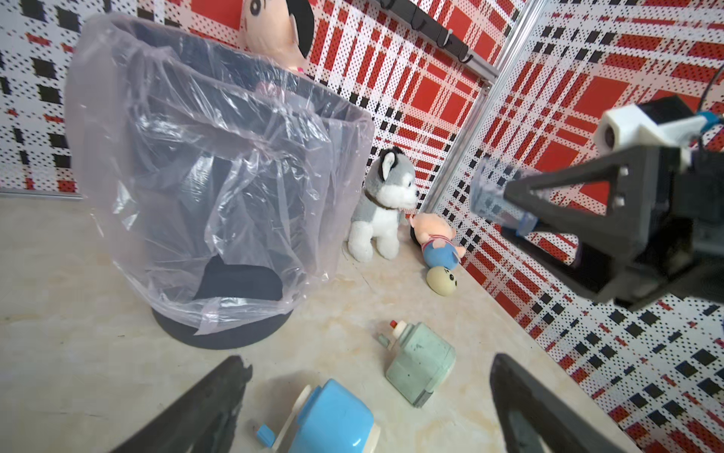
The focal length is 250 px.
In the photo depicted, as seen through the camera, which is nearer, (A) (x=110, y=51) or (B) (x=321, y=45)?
(A) (x=110, y=51)

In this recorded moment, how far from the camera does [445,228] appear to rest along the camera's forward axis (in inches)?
26.81

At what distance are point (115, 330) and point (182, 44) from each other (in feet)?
0.992

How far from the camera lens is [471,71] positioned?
70.0 cm

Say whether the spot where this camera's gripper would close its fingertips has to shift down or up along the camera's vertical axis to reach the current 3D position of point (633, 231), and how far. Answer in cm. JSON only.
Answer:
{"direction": "up", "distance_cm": 4.6}

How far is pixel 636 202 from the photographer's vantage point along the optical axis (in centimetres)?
14.1

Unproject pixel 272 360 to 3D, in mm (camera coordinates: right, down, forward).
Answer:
(-121, 165, 328)

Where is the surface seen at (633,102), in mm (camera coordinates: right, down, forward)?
(552, -235, 523)

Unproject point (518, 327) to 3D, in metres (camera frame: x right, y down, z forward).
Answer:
(0.358, 0.227, 0.598)

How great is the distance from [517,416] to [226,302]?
251mm

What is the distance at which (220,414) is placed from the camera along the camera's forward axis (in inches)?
3.28

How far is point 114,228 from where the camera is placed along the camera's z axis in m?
0.190

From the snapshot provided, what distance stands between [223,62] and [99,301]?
30.7cm

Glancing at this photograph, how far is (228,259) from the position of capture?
185mm

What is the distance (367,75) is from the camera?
0.578m

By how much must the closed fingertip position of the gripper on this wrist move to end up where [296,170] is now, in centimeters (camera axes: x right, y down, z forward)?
(-5.2, -8.8, 9.4)

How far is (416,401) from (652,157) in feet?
1.112

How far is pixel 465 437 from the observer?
344mm

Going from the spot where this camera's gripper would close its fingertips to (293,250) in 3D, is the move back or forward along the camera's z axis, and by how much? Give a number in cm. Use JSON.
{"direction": "forward", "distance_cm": 13.9}

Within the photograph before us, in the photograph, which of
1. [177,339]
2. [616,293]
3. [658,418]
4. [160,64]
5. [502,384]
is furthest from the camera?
[658,418]

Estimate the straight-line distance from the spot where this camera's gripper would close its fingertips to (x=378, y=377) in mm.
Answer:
313

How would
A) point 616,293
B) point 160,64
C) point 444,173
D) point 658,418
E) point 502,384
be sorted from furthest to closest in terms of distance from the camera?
point 444,173, point 658,418, point 616,293, point 160,64, point 502,384

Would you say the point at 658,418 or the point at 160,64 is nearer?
the point at 160,64

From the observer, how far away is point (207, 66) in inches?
11.47

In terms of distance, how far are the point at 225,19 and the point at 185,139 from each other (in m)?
0.379

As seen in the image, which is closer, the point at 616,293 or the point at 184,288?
the point at 616,293

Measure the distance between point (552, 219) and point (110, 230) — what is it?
32.1 centimetres
